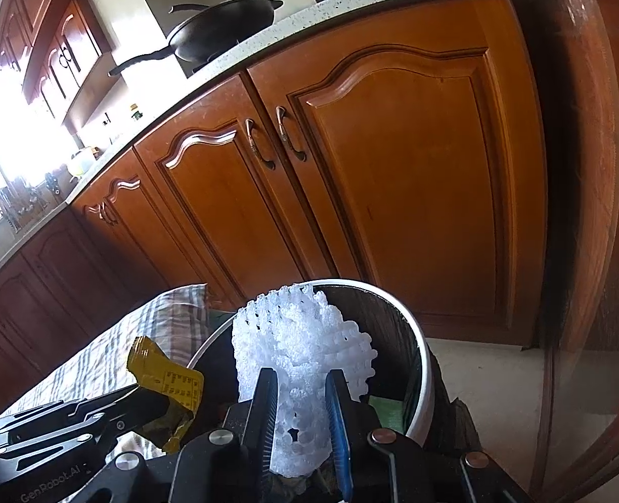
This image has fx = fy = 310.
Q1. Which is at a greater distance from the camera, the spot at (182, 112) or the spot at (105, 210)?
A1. That's the spot at (105, 210).

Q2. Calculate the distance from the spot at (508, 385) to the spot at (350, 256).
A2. The distance is about 47.7cm.

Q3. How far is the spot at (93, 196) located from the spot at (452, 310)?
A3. Estimated: 132.9cm.

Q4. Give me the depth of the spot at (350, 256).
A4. Around 67.2cm.

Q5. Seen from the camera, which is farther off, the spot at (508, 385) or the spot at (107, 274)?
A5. It would be the spot at (107, 274).

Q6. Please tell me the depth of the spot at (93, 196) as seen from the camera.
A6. Estimated at 105.6cm.

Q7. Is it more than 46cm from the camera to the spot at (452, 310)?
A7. yes

